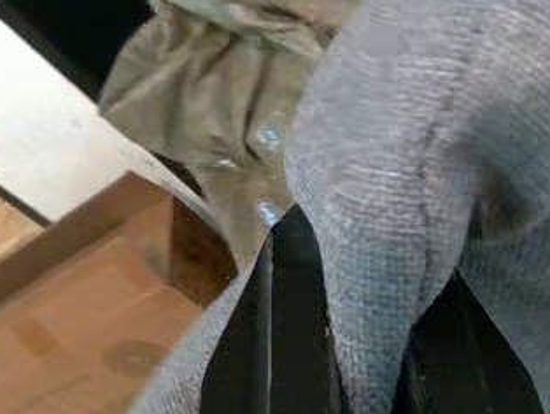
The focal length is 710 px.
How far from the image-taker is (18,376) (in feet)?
3.50

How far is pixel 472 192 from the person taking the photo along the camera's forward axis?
73 mm

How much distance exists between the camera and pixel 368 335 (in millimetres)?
73

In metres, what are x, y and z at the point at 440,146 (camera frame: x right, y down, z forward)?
(0.016, -0.006, 0.070)

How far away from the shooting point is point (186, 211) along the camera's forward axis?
1.10m

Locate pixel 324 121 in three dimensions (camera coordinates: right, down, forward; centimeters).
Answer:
(0.6, -1.0, 8.0)

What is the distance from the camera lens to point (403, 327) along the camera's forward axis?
0.07 m

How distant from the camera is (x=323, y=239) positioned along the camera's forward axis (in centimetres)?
7.7

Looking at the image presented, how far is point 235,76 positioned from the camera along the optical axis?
2.454ft

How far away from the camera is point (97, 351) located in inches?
40.77

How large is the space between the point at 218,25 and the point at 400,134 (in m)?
0.72

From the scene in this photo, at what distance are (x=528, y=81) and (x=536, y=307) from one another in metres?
0.04

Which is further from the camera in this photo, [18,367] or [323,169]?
[18,367]

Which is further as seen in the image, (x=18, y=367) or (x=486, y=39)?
(x=18, y=367)

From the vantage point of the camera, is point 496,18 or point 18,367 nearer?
point 496,18

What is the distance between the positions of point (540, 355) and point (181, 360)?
0.178 feet

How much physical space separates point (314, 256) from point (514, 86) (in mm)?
28

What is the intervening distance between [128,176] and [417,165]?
100.2cm

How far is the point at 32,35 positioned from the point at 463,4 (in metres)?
0.94

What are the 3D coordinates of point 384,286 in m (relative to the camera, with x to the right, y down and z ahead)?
(0.011, 0.008, 0.072)

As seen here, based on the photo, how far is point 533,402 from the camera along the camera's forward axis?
7.1 centimetres
